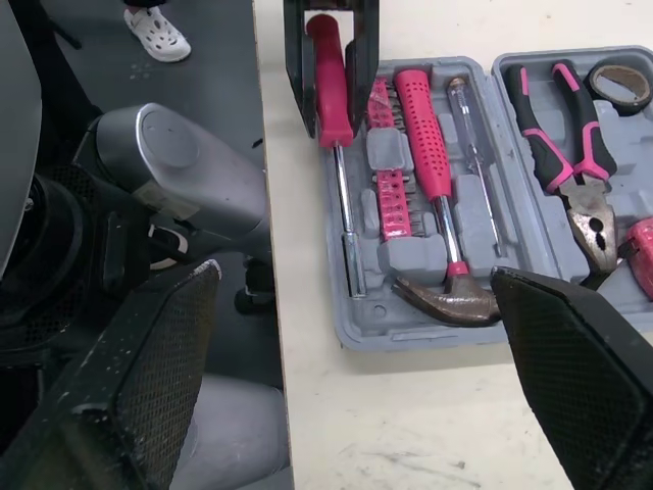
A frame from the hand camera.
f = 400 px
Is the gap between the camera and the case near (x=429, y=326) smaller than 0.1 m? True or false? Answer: False
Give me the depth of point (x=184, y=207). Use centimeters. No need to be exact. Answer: Maybe 37 cm.
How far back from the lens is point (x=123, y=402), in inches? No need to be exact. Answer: Maybe 2 in.
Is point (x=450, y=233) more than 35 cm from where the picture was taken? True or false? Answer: False
